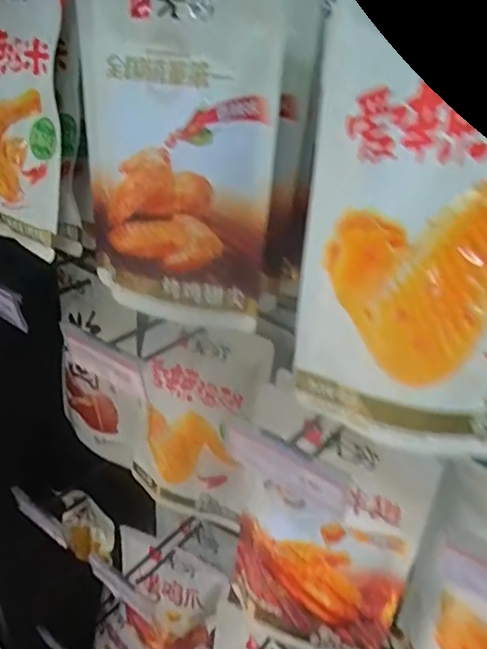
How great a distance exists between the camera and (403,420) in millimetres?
326

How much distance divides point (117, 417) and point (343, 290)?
0.508 meters

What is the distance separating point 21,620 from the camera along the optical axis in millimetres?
1075

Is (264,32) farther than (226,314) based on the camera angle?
No

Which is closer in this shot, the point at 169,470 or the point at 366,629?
the point at 366,629

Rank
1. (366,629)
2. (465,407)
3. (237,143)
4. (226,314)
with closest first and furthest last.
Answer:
(465,407) < (237,143) < (226,314) < (366,629)

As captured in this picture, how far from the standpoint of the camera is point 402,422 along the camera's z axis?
1.071 feet

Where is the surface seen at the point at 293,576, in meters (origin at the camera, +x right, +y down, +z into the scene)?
(0.047, 0.234, 0.537)

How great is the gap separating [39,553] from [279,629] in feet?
1.970

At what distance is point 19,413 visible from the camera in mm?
815

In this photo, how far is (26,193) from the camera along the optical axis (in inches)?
21.00

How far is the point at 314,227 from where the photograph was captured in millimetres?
329

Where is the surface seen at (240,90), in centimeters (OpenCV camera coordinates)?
(-0.2, -15.1, 37.7)

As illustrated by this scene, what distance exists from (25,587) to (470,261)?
3.383 feet

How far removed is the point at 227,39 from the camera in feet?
1.215

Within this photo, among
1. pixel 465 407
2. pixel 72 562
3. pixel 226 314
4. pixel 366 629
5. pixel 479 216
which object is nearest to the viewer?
pixel 479 216

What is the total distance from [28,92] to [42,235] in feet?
0.412

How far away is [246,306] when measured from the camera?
440mm

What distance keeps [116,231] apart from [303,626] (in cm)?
40.4

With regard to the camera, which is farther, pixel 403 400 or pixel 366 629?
pixel 366 629

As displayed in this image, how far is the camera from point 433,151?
0.288 metres

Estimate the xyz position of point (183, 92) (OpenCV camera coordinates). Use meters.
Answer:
(-0.042, -0.160, 0.402)

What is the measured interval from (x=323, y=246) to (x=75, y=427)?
61.3 cm
